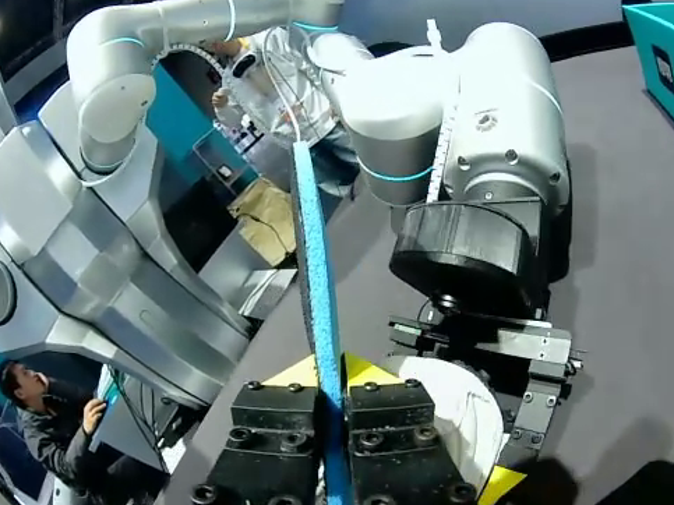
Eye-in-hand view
1. In this picture, how far from the camera is the point at x=401, y=182 (centimetres)? Tell me briefly.
In this image, the depth of the point at x=401, y=182 is roughly 30.0 cm.
2. how far away is the point at x=293, y=77 from the camera in this shot
Measure in centimetres. Tell me briefly.
The z-distance from the camera to the point at x=293, y=77 is 121.9 cm.
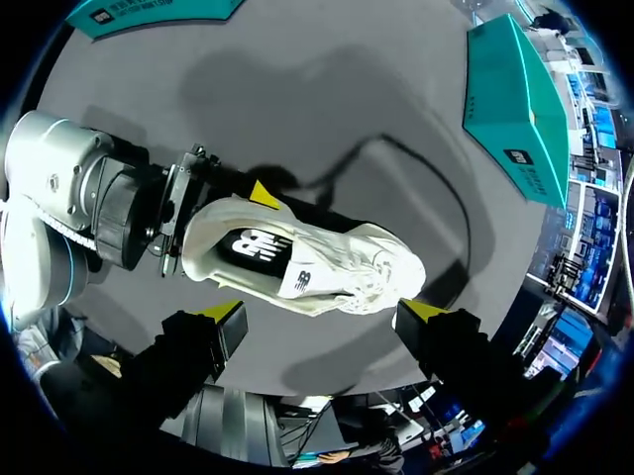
3. In this picture, how far from the camera is the point at x=470, y=266 (centimetres)? Tell me briefly.
In this image, the depth of the point at x=470, y=266 is roughly 35.7 cm.
4. how far away is the point at x=487, y=306 from the camera in this shot
Measure in centimetres. Tell me briefly.
The z-distance from the camera to the point at x=487, y=306 is 43.0 cm.
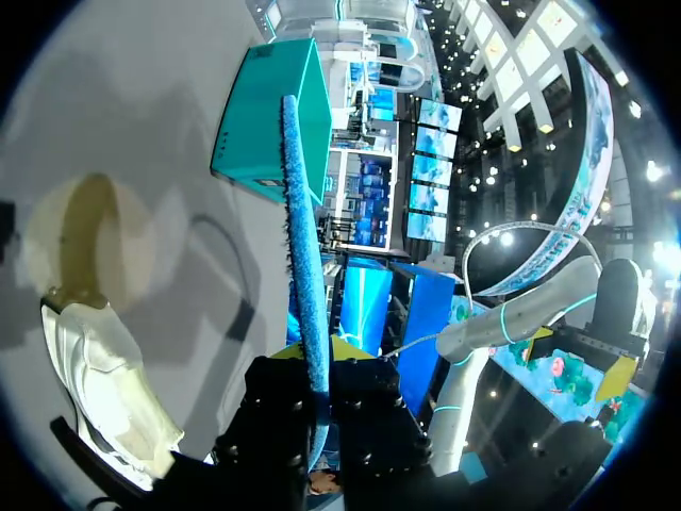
5. In this picture, how far from the camera is the point at x=427, y=99 (centimetres)? Tell me briefly.
In this image, the depth of the point at x=427, y=99 is roughly 564.4 cm.
6. how far away is the point at x=424, y=151 from the camera in this shot
Measure in centimetres. Tell me briefly.
The z-distance from the camera to the point at x=424, y=151 is 622.0 cm.
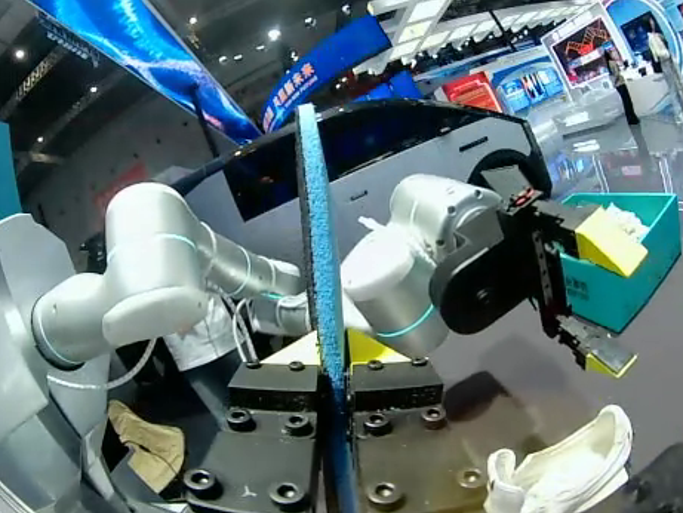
7. In this picture, how far from the camera is the point at x=431, y=423 (centimetres)? Tell me briefly.
In this image, the depth of the point at x=431, y=423 is roughly 7.1 cm.
8. how far away is the point at x=227, y=77 from the camera in this shot
Measure in centimetres. Tell me briefly.
The z-distance from the camera to the point at x=227, y=77 is 568.8 cm.
